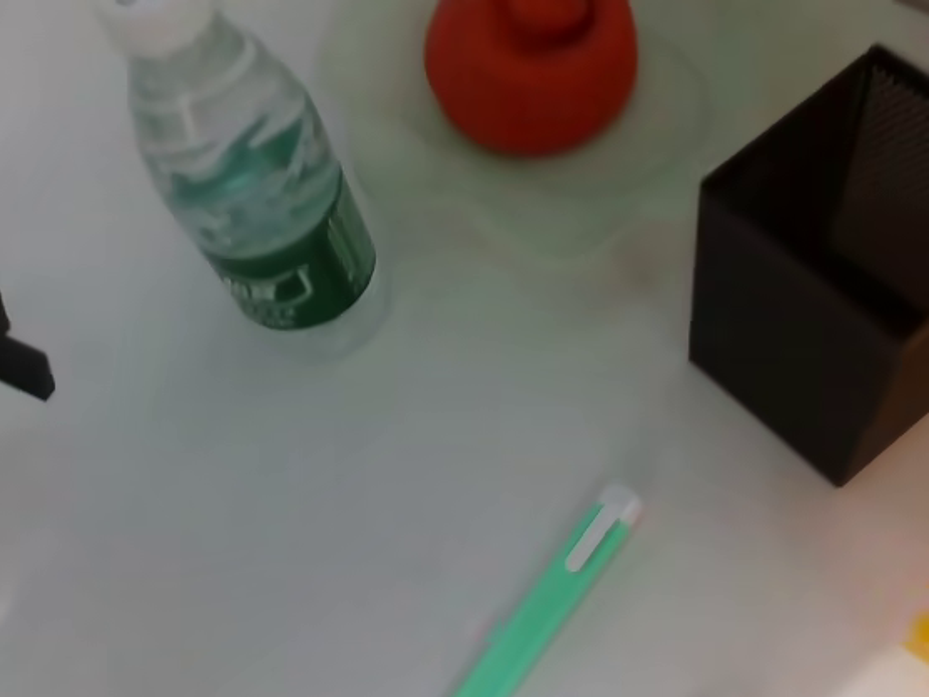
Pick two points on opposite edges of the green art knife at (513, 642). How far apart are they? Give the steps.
Physical size ≈ 1.7 cm
Edge pixels: (497, 630), (537, 659)
Size in the image = √((537 - 497)² + (659 - 630)²) = 49 px
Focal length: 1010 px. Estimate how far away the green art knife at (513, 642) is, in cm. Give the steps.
Depth = focal length × physical size / size in the image = 1010 × 1.7 / 49 = 35.0 cm
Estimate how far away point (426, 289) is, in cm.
41.4
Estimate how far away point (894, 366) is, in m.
0.269
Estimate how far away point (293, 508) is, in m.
0.384
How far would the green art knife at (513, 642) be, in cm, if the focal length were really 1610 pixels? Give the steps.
Depth = focal length × physical size / size in the image = 1610 × 1.7 / 49 = 55.9 cm
